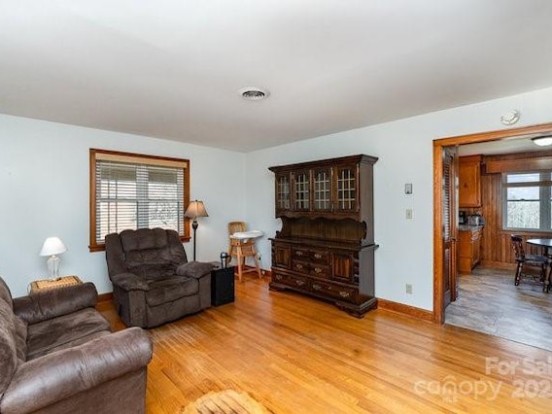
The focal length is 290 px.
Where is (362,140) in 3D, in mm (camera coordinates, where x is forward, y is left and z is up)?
(3990, -1178, 901)

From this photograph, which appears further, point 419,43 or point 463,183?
point 463,183

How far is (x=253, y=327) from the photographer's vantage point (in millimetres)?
3222

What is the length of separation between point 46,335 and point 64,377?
932mm

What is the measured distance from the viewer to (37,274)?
3555mm

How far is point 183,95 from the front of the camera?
277 cm

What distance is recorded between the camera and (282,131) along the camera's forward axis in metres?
4.16

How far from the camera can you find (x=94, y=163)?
3951 millimetres

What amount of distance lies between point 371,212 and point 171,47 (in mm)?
2959

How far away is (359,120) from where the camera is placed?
11.9 feet

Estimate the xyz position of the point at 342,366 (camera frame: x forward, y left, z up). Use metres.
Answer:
(2.45, -0.55, -1.33)

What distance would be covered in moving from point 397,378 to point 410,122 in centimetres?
273

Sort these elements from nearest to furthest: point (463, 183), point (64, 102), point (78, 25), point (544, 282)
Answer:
point (78, 25)
point (64, 102)
point (544, 282)
point (463, 183)

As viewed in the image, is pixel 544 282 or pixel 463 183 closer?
pixel 544 282

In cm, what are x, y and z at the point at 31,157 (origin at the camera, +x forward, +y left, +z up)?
(350, 292, 59)

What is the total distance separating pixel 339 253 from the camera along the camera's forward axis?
370 centimetres

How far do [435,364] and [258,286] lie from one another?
9.33 ft

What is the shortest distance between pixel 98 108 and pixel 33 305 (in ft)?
6.53

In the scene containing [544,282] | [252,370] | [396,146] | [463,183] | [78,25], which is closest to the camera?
[78,25]

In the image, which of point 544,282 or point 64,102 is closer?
point 64,102

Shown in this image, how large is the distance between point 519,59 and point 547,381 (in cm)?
242

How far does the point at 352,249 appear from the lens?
3.58 m

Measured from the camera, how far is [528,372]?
2.37m
